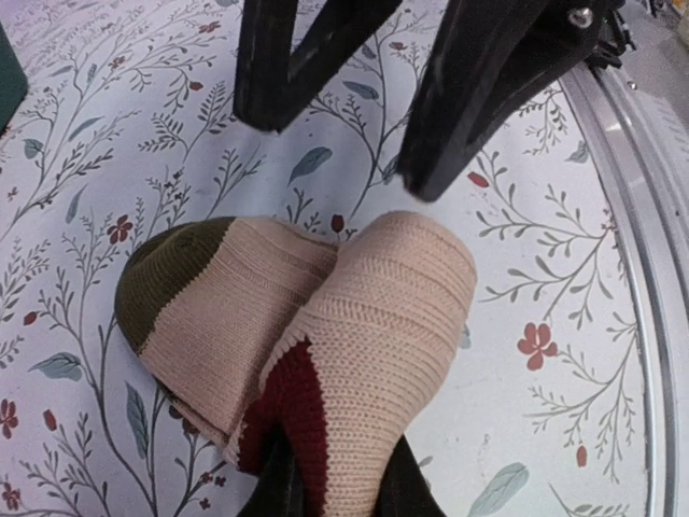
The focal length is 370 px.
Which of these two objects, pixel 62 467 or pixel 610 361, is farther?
pixel 610 361

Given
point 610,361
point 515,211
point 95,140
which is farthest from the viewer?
point 95,140

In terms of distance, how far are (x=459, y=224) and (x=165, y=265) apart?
0.115 metres

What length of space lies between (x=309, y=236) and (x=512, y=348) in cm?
8.7

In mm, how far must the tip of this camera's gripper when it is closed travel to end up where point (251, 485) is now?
40

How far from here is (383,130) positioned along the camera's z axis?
17.5 cm

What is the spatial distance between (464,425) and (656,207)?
172 mm

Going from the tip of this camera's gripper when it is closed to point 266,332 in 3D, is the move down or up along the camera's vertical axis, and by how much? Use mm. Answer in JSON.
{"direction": "up", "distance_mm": 28}

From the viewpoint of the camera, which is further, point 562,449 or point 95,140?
point 95,140

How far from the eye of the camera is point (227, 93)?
18.9 cm

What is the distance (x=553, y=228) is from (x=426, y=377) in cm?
11.2

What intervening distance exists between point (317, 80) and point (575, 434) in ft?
0.506

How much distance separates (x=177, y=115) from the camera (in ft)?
0.595

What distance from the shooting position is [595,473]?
100mm

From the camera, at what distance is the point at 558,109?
192mm

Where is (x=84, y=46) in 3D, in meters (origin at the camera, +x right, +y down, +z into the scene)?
(-0.228, -0.183, 0.235)

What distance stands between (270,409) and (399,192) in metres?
0.108

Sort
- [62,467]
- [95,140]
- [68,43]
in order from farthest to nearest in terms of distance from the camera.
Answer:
1. [68,43]
2. [95,140]
3. [62,467]

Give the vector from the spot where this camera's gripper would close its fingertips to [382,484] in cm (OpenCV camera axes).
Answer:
(0.8, -0.3, -2.7)

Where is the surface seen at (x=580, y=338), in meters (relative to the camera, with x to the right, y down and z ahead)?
(0.098, 0.035, 0.126)

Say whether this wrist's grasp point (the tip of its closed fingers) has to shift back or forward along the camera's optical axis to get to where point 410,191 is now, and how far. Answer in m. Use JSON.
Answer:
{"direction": "back", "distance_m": 0.027}

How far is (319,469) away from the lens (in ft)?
0.208

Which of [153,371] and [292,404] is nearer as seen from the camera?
[292,404]

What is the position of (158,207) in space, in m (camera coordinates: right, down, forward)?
(-0.083, -0.021, 0.153)

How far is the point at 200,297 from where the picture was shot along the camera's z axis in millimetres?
108

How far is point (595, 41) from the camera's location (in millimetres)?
69

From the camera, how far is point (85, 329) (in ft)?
0.411
